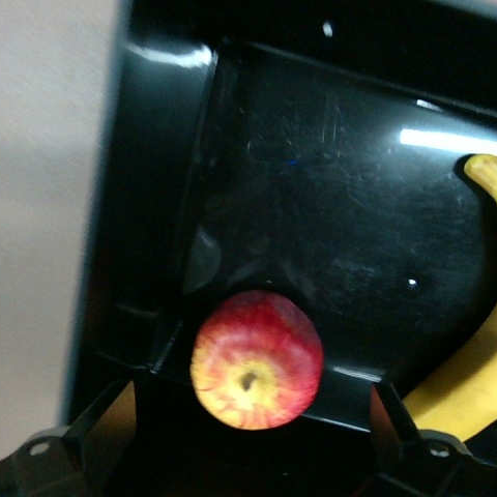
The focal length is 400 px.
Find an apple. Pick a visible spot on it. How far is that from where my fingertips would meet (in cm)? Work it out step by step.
Where the fingertips would meet: pixel (252, 404), depth ~ 16.4 cm
Apple: pixel (257, 356), depth ~ 19.8 cm
Forward = object depth - fingertip depth = 19.8 - 16.4 = 3.4 cm
Right of the fingertips ~ 0.0 cm
Down from the fingertips ~ -1.1 cm
Straight-line distance = sqrt(forward**2 + right**2 + down**2) = sqrt(3.4**2 + 0.0**2 + (-1.1)**2) = 3.6 cm
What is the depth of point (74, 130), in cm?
24.1
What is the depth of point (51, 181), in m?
0.249
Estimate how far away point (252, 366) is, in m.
0.198
